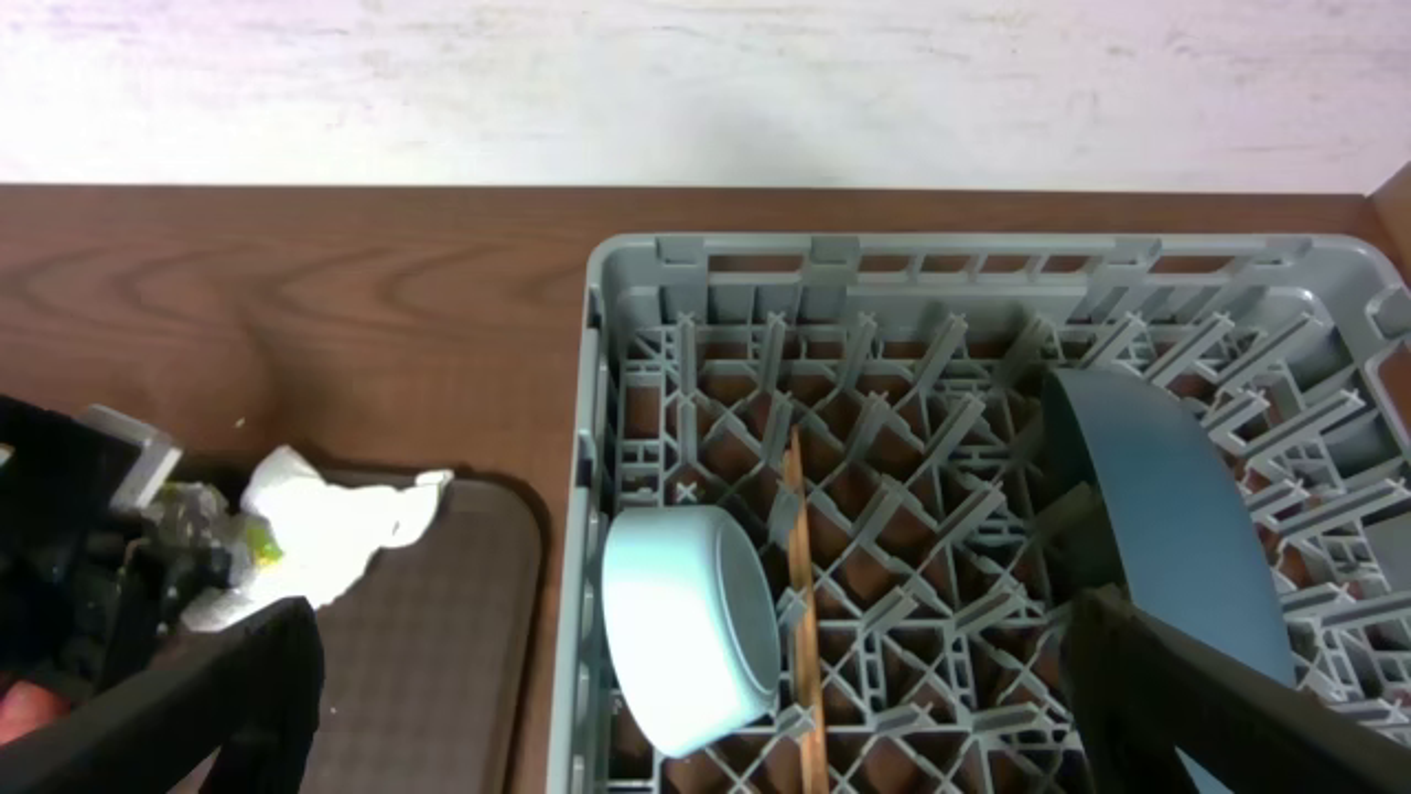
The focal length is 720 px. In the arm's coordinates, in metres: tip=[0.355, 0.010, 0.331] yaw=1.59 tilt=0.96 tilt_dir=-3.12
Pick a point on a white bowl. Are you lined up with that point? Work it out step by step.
White bowl: at (688, 605)
Going straight down, the gripper lands at: (704, 776)
Gap right in the picture ≈ -0.007 m
Gap up in the picture ≈ 0.060 m
Picture right, in the arm's axes = (cos(yaw), sin(yaw)) = (cos(1.59), sin(1.59)) = (-0.019, 1.000)
Picture up, in the arm's axes = (-sin(yaw), cos(yaw)) = (-1.000, -0.019)
Move = gap right * picture right + gap up * picture up = -0.007 * (-0.019, 1.000) + 0.060 * (-1.000, -0.019) = (-0.060, -0.008) m
Goal = tip + move = (0.355, 0.010) + (-0.060, -0.008) = (0.295, 0.002) m
Distance to move = sqrt((-0.060)^2 + (-0.008)^2) = 0.061 m
Lined up (within 0.02 m)? 0.061 >= 0.02, so no
